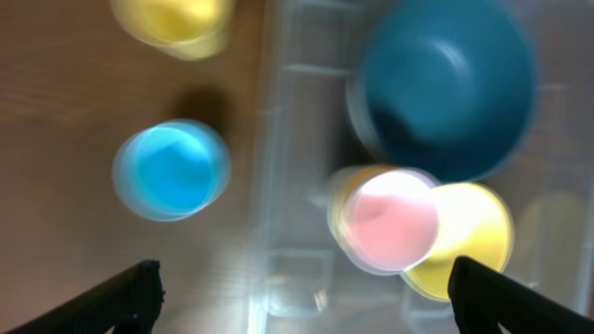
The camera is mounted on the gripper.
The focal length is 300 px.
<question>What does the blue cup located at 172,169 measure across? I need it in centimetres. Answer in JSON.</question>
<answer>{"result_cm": 7.8}</answer>
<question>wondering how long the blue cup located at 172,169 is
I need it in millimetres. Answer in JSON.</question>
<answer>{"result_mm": 126}</answer>
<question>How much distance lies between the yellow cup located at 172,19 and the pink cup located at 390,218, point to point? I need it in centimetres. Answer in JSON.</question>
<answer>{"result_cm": 24.8}</answer>
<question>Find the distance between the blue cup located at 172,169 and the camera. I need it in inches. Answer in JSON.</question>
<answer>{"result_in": 12.4}</answer>
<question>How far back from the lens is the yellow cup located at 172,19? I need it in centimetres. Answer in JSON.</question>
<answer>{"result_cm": 26.1}</answer>
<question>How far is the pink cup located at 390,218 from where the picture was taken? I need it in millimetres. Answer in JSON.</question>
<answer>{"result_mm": 225}</answer>
